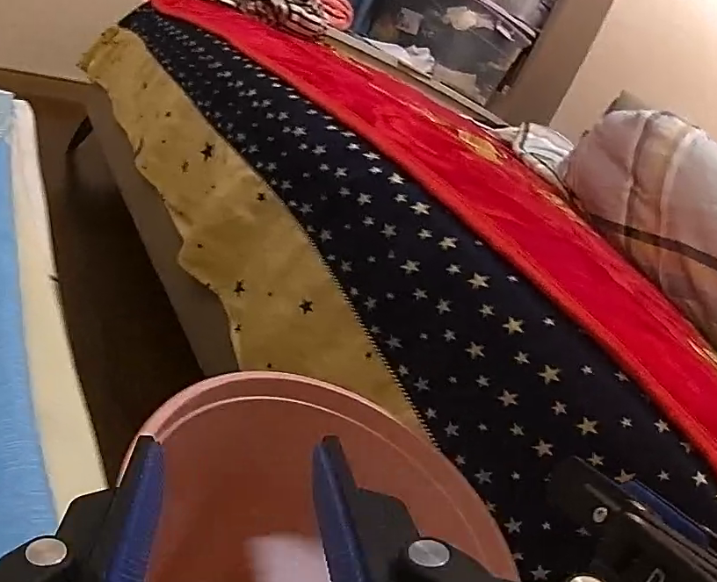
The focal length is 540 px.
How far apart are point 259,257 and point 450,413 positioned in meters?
0.25

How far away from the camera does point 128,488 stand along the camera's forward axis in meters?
0.09

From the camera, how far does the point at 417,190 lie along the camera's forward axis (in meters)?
0.42

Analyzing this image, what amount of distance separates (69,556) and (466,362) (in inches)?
12.56

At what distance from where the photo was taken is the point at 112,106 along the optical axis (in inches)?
36.19

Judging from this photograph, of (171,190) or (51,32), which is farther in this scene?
(51,32)

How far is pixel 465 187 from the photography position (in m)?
0.44

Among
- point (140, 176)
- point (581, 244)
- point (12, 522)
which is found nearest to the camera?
point (12, 522)

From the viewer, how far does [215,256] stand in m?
0.57

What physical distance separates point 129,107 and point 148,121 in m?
0.11

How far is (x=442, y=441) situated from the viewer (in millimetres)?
369

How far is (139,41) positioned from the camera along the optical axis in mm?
887

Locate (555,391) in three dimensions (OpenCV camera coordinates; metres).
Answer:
(0.125, 0.059, 0.318)

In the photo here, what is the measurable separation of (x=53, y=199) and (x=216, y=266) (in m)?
0.65

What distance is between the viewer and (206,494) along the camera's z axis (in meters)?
0.35

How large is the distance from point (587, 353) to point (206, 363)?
413 mm

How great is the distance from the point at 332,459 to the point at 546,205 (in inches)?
23.34

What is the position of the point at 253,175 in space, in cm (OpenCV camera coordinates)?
(-10.5, -12.0, 54.4)

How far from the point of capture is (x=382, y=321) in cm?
41.4

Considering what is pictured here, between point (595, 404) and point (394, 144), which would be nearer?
point (595, 404)

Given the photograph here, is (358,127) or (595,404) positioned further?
(358,127)

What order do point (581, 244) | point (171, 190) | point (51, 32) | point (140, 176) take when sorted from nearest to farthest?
point (581, 244), point (171, 190), point (140, 176), point (51, 32)

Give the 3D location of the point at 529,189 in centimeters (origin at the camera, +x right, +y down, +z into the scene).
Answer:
(21.8, -12.7, 65.3)
